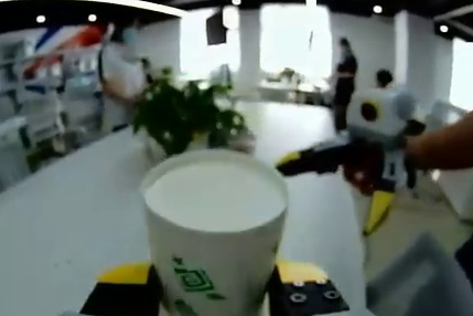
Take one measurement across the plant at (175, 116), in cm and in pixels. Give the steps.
Real span ≈ 39.3 cm
Edges: (136, 110), (244, 128)
Apparent span = √((244 - 136)² + (128 - 110)²) = 109 px
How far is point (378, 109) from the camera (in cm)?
21.5
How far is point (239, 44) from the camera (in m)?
5.081
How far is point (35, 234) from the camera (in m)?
0.483
